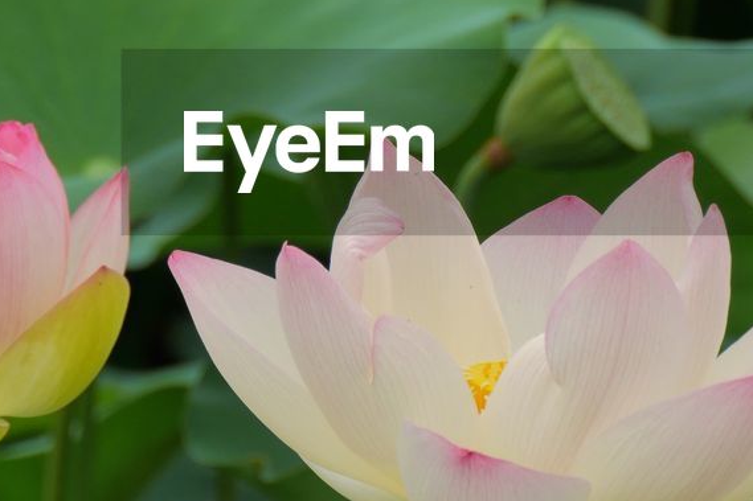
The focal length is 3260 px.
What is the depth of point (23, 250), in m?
0.898
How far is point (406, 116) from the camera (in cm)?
124.6
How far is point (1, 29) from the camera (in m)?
1.336
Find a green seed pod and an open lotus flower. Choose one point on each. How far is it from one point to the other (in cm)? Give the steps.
Green seed pod: at (571, 106), depth ≈ 116.4 cm
Open lotus flower: at (530, 454), depth ≈ 85.4 cm
Difference across the image ≈ 10.1 cm
Depth difference = 116.4 - 85.4 = 31.0 cm
Distance = √(difference across the image² + depth difference²) = √(10.1² + 31.0²) = 32.6 cm
